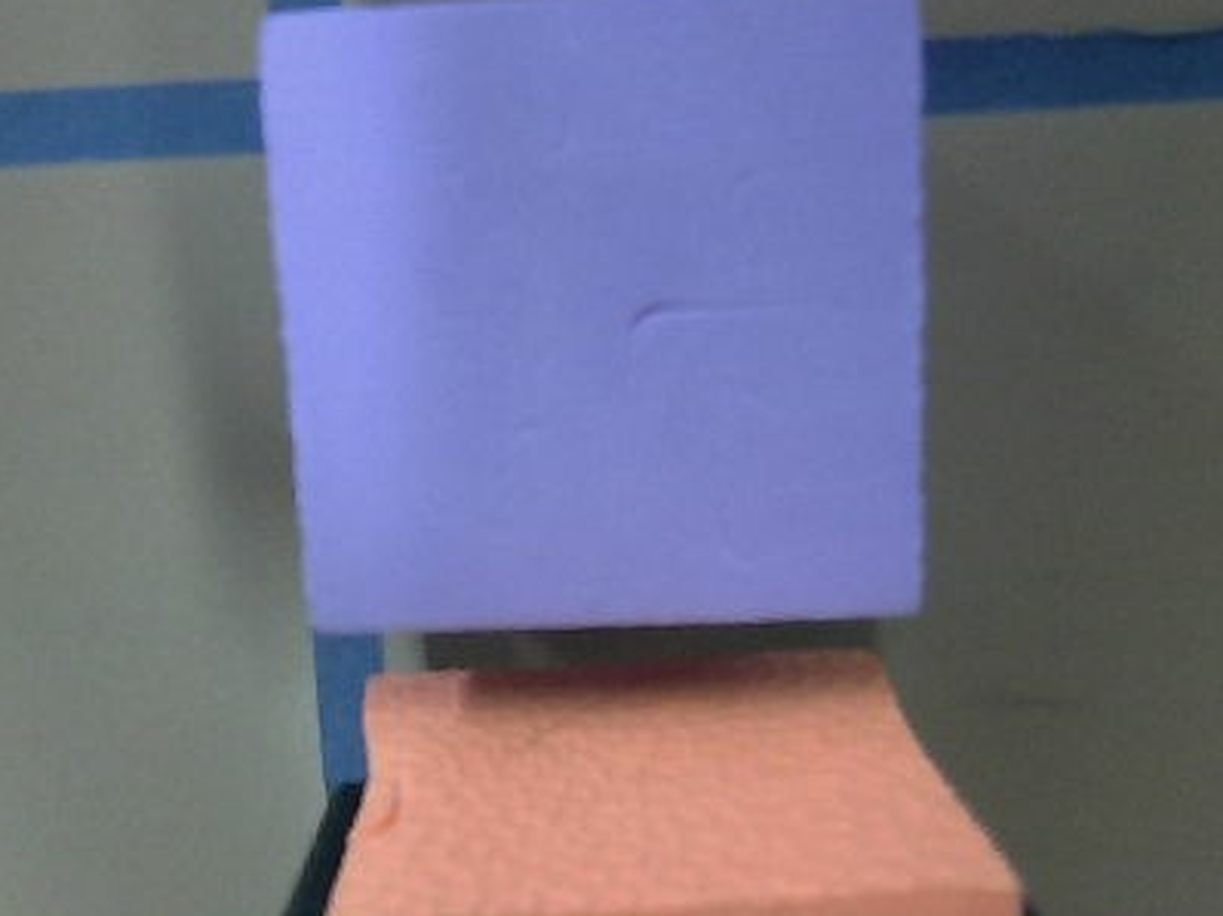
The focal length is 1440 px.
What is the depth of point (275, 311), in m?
0.20
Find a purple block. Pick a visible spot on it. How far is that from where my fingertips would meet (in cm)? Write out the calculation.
Where the fingertips would meet: pixel (641, 851), depth ≈ 15.9 cm
Purple block: pixel (597, 238), depth ≈ 13.4 cm
Ahead = object depth − fingertip depth = 13.4 − 15.9 = -2.5 cm
Right of the fingertips ≈ -0.6 cm
Down from the fingertips ≈ -6.3 cm
Straight-line distance = √(ahead² + right² + down²) = √((-2.5)² + (-0.6)² + (-6.3)²) = 6.8 cm
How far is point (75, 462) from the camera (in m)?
0.21
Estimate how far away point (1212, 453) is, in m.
0.20
